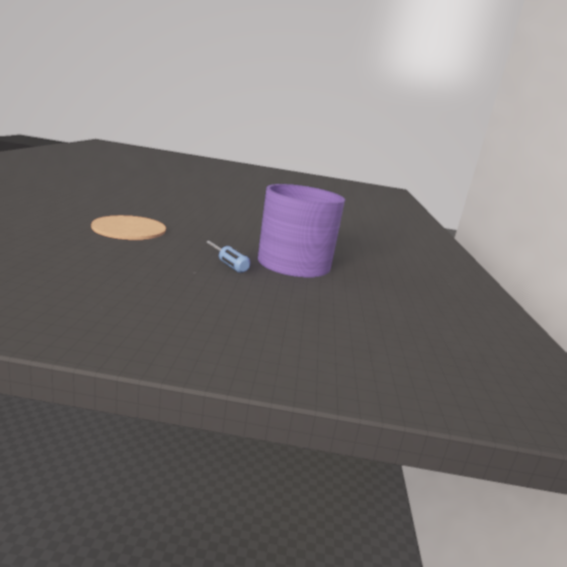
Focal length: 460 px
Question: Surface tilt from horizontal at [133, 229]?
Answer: 0 deg

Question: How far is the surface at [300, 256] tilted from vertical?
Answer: 1 deg

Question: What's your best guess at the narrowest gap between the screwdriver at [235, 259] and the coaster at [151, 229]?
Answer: 3 inches

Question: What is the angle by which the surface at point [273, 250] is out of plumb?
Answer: 1 deg

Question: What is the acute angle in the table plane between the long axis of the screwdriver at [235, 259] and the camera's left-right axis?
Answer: 53 deg

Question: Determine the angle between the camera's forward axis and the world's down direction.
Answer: 69 deg

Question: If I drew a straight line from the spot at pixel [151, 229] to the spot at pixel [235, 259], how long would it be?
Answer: 6 inches

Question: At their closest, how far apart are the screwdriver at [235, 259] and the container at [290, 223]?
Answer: 1 inch

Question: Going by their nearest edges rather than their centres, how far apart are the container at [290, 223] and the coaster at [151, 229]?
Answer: 5 inches

